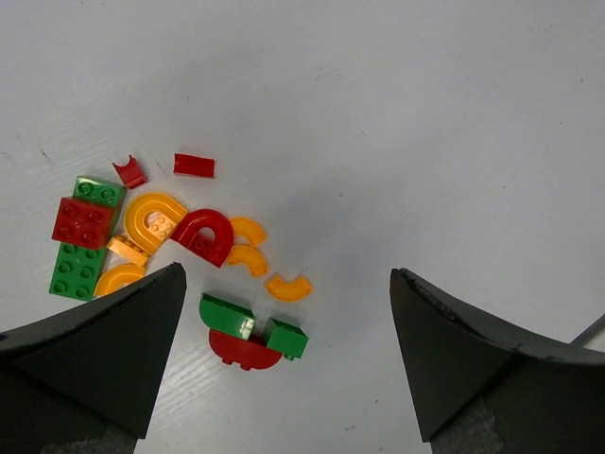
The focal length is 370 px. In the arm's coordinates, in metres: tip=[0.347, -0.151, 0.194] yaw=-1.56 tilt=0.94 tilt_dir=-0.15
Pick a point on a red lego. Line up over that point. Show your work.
Red lego: at (82, 224)
Where the gripper would land: (250, 256)
Offset right in the image ≈ -0.124 m
Offset up in the image ≈ 0.023 m
Image right, in the arm's axes = (cos(yaw), sin(yaw)) = (cos(-1.56), sin(-1.56)) = (0.011, -1.000)
Image up, in the arm's axes = (-sin(yaw), cos(yaw)) = (1.000, 0.011)
Move = offset right * image right + offset up * image up = -0.124 * (0.011, -1.000) + 0.023 * (1.000, 0.011) = (0.022, 0.124) m
Goal = tip + move = (0.347, -0.151) + (0.022, 0.124) = (0.369, -0.027) m
Length of the move = sqrt(0.022^2 + 0.124^2) = 0.126 m
Lined up before the move (within 0.02 m)? 0.126 >= 0.02, so no
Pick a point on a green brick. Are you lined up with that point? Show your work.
Green brick: at (285, 338)
Where the gripper would land: (250, 256)
Offset right in the image ≈ 0.028 m
Offset up in the image ≈ -0.066 m
Image right, in the arm's axes = (cos(yaw), sin(yaw)) = (cos(-1.56), sin(-1.56)) = (0.011, -1.000)
Image up, in the arm's axes = (-sin(yaw), cos(yaw)) = (1.000, 0.011)
Move = offset right * image right + offset up * image up = 0.028 * (0.011, -1.000) + (-0.066) * (1.000, 0.011) = (-0.066, -0.029) m
Goal = tip + move = (0.347, -0.151) + (-0.066, -0.029) = (0.281, -0.180) m
Length of the move = sqrt((-0.066)^2 + (-0.029)^2) = 0.072 m
Lined up (within 0.02 m)? 0.072 >= 0.02, so no
